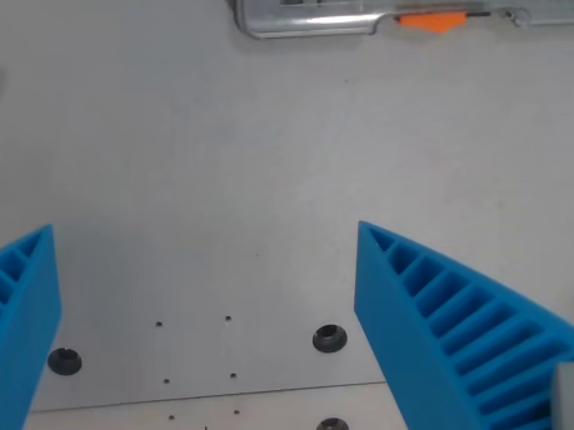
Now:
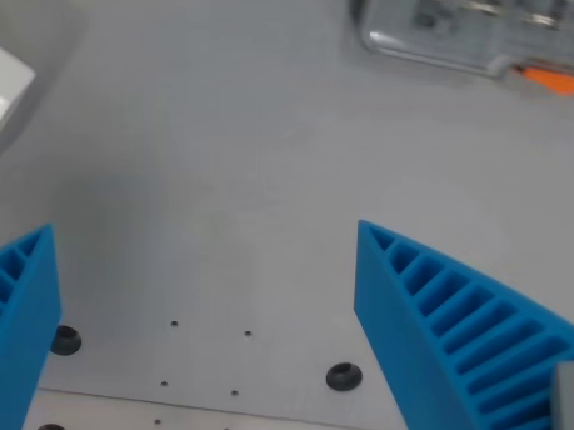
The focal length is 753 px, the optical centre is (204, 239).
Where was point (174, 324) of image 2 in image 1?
[159, 324]
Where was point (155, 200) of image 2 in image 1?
[108, 216]
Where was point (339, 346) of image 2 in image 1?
[316, 311]
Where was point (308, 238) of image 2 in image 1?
[256, 218]
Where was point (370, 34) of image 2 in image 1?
[250, 24]
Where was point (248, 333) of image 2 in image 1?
[228, 318]
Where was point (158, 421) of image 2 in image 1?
[171, 417]
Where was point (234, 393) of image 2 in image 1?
[232, 375]
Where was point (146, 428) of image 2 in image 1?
[163, 425]
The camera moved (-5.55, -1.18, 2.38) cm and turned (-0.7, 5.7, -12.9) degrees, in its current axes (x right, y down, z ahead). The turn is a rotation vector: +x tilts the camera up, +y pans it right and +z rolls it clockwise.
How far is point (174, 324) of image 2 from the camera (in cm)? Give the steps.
Match in image 1: (159, 324)
Lens distortion: small
With the camera's turn undone = (159, 324) rotated by (0.7, -5.7, 12.9) degrees = (67, 295)
Shift in x = 67 − 174 = -107 px
Pixels from centre = 67 − 204 = -137 px
Depth = (focal length × move right − pixels from centre × move ahead) / shift = (753 × (-5.55) − (-137) × 2.38) / (-107) = (-4179.15 − (-326.06)) / (-107) = -3853.09 / (-107) = 36.0 cm
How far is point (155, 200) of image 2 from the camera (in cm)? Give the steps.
Match in image 1: (108, 216)
Lens distortion: small
With the camera's turn undone = (108, 216) rotated by (0.7, -5.7, 12.9) degrees = (40, 177)
Shift in x = 40 − 155 = -115 px
Pixels from centre = 40 − 204 = -164 px
Depth = (focal length × move right − pixels from centre × move ahead) / shift = (753 × (-5.55) − (-164) × 2.38) / (-115) = (-4179.15 − (-390.32)) / (-115) = -3788.83 / (-115) = 32.9 cm
